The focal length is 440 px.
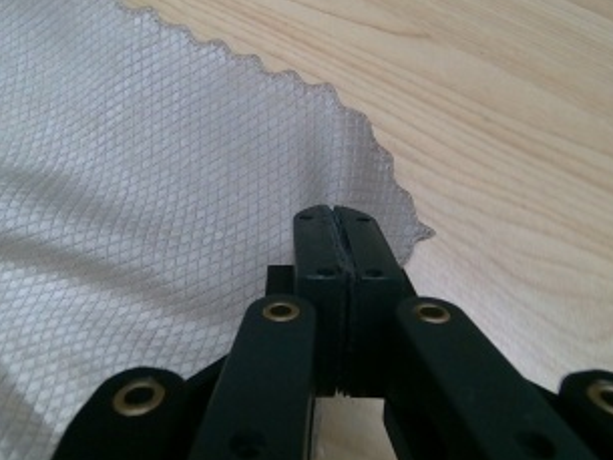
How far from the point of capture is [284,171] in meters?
0.110

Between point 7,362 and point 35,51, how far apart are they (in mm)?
102

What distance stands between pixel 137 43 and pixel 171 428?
4.62 inches

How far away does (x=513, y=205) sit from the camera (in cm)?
14.5

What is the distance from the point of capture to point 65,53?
13.4 cm

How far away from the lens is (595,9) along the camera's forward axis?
185 mm

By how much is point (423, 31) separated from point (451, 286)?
0.104 m

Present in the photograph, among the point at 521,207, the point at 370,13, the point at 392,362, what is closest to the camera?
the point at 392,362

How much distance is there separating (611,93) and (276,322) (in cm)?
17.1

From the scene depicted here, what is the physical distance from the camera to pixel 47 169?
0.364 ft

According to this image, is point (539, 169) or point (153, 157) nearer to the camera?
point (153, 157)

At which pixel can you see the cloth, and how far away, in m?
[71, 189], 0.106 m

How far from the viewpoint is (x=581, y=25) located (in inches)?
7.14

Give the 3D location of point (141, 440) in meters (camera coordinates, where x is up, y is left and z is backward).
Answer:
(-0.025, 0.020, -0.052)

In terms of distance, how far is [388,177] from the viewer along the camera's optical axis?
117 mm

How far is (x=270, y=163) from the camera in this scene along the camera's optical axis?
0.111 metres

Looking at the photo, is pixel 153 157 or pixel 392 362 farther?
pixel 153 157

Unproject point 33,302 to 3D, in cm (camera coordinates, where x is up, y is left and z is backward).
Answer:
(-1.6, 5.9, -9.3)
